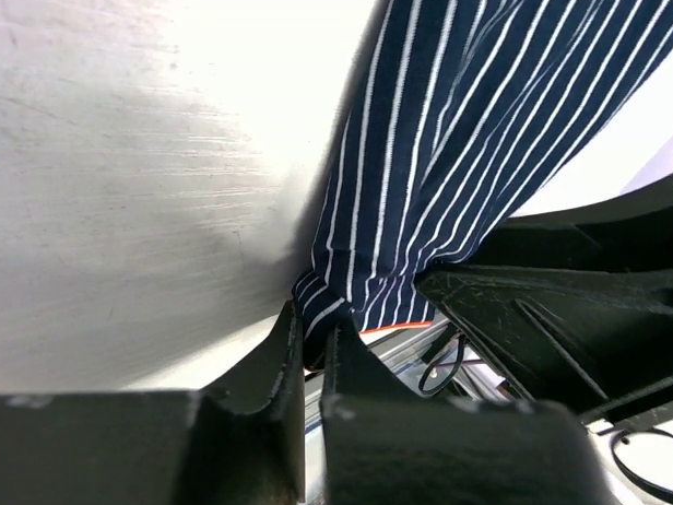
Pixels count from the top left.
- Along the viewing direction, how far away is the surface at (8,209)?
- 6.6 cm
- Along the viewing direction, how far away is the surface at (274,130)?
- 9.3 cm
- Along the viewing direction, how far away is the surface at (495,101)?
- 12.1 cm
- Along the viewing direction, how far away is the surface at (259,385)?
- 7.8 cm
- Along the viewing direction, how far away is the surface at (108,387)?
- 11.7 cm
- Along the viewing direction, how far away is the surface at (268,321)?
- 15.5 cm
